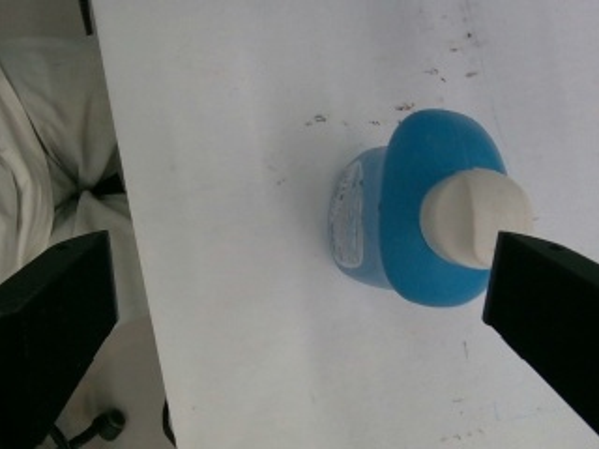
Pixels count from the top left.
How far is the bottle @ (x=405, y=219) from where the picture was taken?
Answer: Approx. 15.6 centimetres.
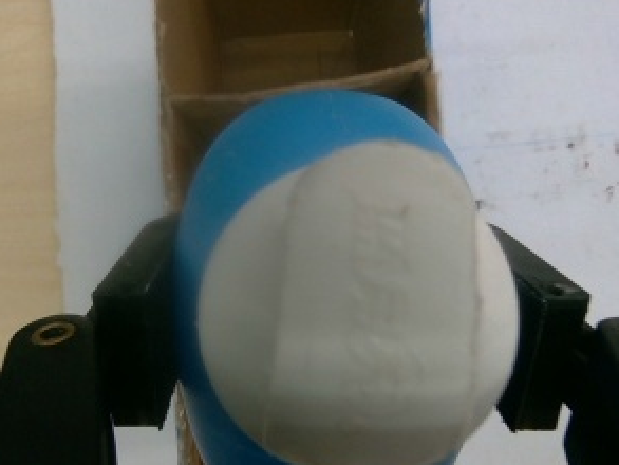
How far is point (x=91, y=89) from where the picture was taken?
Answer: Approx. 33.8 centimetres.
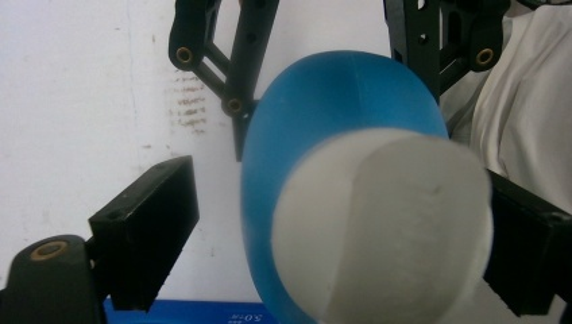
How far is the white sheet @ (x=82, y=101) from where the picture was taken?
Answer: Approx. 31.1 centimetres.
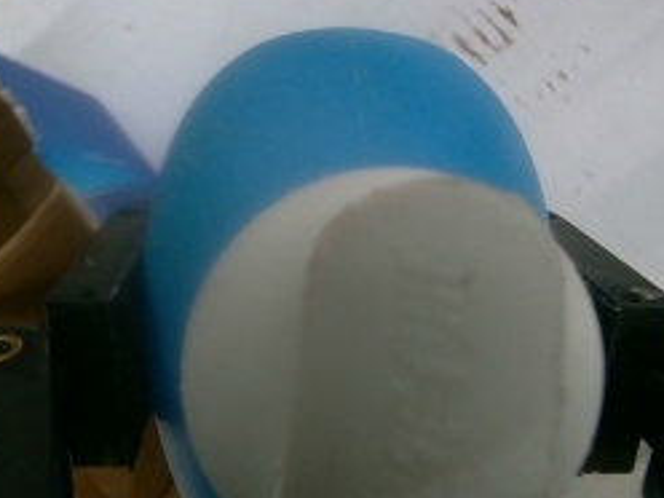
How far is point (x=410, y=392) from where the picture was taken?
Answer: Approx. 6.6 centimetres.
